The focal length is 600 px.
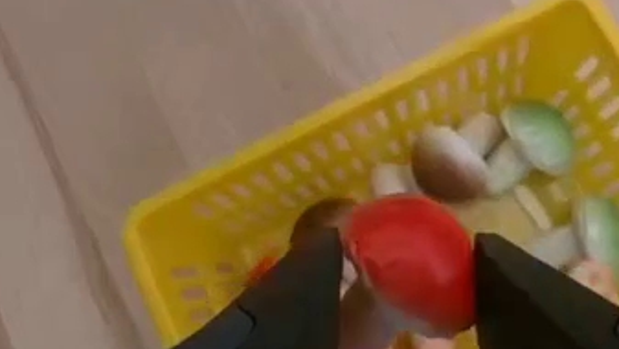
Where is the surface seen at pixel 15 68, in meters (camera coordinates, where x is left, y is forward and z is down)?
(0.125, 0.263, -0.045)

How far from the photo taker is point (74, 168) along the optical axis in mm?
250

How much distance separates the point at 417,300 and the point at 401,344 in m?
0.11

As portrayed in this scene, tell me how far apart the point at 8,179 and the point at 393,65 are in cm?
16.4

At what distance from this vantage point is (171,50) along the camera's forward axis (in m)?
0.25

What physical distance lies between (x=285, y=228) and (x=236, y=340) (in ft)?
0.52

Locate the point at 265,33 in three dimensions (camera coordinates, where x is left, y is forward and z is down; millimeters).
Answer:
(17, 241, -57)

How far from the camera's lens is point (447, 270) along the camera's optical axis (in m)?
0.09

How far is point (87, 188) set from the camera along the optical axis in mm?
247

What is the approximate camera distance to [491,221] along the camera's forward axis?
8.13 inches

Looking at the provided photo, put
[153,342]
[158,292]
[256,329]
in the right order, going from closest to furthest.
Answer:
1. [256,329]
2. [158,292]
3. [153,342]

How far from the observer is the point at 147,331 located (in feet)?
0.76

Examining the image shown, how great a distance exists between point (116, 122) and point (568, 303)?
210 mm

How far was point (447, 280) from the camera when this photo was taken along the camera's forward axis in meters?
0.09

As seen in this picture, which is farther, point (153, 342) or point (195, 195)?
point (153, 342)

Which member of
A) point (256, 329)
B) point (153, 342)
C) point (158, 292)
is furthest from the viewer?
point (153, 342)

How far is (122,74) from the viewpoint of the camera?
25.2 cm

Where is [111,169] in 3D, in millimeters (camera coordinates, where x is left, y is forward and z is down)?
(79, 246, -2)

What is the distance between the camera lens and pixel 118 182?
0.24 metres

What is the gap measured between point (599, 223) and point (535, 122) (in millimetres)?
37

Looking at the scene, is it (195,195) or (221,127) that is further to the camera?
(221,127)

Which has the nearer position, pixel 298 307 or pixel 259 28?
pixel 298 307

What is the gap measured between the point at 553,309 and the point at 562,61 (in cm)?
12.7
